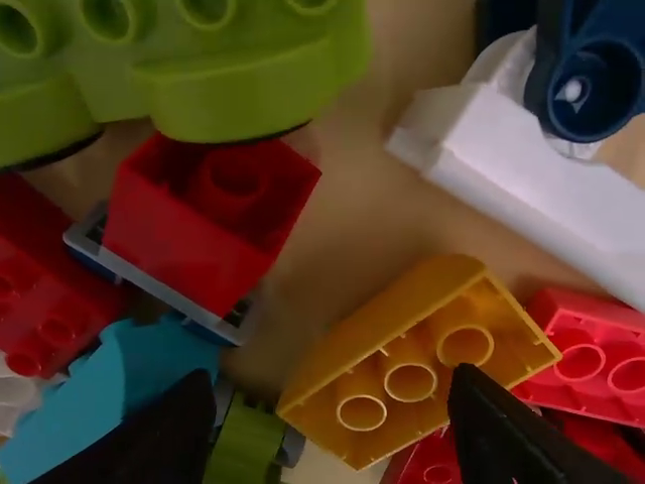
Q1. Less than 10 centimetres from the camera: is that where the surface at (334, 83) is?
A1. Yes.

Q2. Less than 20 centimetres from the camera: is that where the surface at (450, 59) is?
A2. Yes.

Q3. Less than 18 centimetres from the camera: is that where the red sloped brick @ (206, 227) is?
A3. Yes.

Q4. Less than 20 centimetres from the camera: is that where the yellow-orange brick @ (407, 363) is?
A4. Yes.

